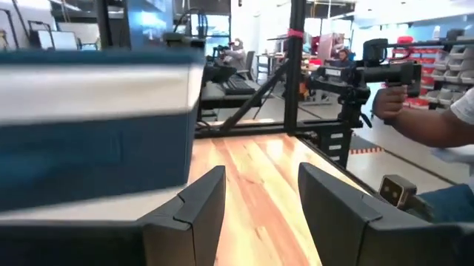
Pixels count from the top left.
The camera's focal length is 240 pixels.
<question>aim check on the basket at pixel (97, 126), tolerance 5 cm</question>
<answer>No</answer>
<question>How much reach is still needed along the approach axis to get level with the basket at pixel (97, 126)? (Unit: cm)</question>
<answer>4.5 cm</answer>
